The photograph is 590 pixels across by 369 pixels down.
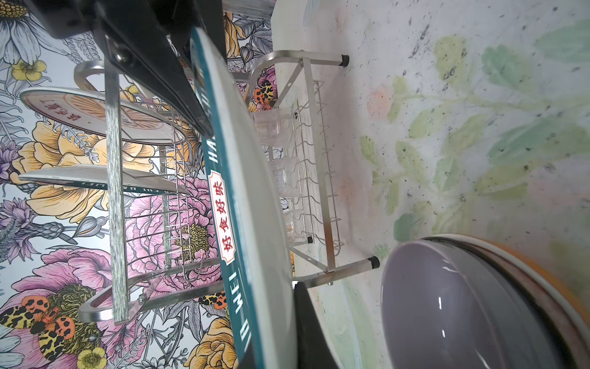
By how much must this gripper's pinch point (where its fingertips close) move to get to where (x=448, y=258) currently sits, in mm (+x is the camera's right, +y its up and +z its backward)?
(100, 4, -33)

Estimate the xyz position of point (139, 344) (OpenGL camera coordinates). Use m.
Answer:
(-0.401, -0.421, -0.559)

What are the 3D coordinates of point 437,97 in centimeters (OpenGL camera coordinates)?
(15.6, 7.7, -21.5)

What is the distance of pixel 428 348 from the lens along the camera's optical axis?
0.582 ft

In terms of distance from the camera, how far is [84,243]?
0.542 meters

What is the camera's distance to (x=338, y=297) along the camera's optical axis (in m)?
0.427

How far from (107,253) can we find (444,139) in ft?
2.509

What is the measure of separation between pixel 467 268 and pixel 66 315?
2.679 feet

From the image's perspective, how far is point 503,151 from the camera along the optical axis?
0.554ft

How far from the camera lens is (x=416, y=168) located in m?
0.243

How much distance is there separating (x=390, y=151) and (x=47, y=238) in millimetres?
800

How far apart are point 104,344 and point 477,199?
83.1 cm

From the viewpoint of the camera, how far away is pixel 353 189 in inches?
14.05

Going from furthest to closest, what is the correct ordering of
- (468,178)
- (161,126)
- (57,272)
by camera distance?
(57,272), (161,126), (468,178)

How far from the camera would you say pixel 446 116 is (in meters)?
0.207

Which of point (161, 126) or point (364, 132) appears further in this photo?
point (161, 126)

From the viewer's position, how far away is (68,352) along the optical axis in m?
0.513

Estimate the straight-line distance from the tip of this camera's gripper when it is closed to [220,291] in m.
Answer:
0.252

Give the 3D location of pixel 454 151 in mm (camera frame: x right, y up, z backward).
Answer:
(164, 24, -203)

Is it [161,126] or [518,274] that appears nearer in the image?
[518,274]

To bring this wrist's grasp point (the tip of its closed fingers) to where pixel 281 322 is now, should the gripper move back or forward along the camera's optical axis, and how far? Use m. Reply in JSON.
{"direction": "back", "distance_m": 0.032}

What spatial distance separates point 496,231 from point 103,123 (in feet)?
1.861

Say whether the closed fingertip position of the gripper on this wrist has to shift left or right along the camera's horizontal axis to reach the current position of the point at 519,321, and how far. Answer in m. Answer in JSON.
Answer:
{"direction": "right", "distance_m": 0.113}

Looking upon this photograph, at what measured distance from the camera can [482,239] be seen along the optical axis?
18.7 cm

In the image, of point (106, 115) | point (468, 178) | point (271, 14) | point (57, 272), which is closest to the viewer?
point (468, 178)

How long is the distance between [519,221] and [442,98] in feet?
0.395

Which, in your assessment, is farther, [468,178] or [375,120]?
[375,120]
